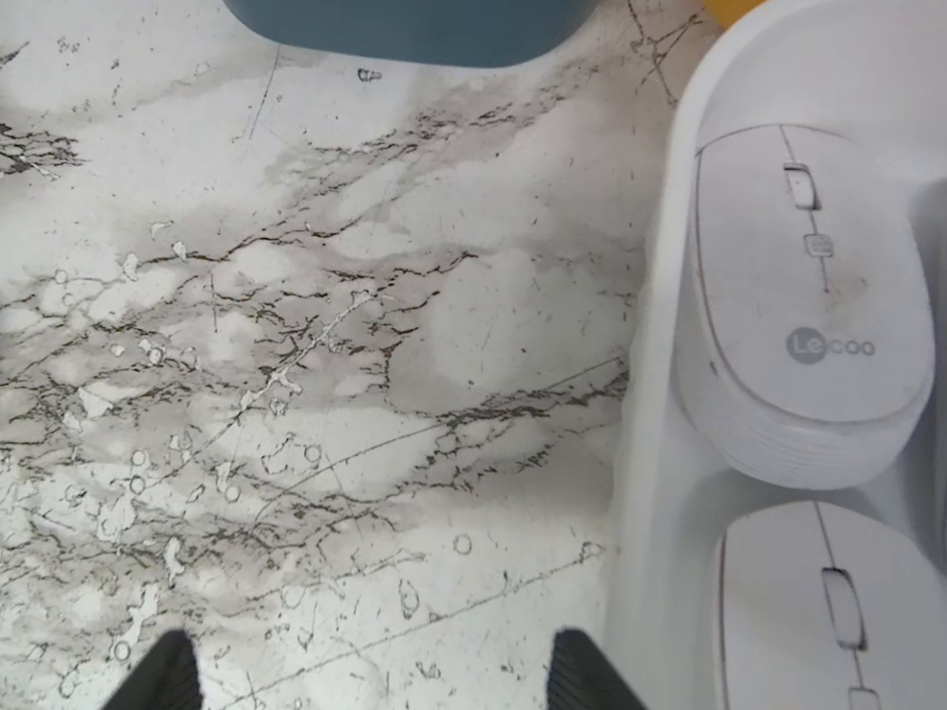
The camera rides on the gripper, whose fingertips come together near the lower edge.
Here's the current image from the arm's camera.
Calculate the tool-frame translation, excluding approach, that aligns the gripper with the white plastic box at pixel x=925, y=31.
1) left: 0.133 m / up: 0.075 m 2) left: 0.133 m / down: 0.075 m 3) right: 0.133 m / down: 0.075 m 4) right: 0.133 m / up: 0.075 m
4)
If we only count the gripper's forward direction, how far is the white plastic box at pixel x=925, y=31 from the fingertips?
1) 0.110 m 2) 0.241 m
1)
